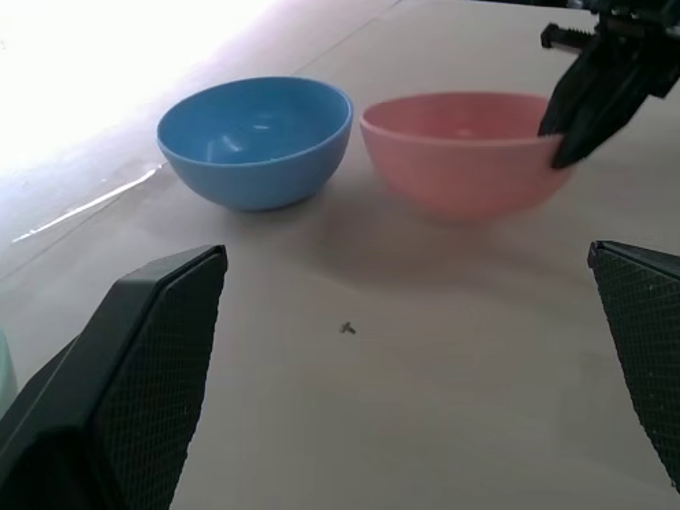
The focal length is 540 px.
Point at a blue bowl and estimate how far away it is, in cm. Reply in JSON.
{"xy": [255, 144], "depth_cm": 39.9}
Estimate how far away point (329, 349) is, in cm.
25.7
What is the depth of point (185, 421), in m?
0.07
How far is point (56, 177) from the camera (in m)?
0.41
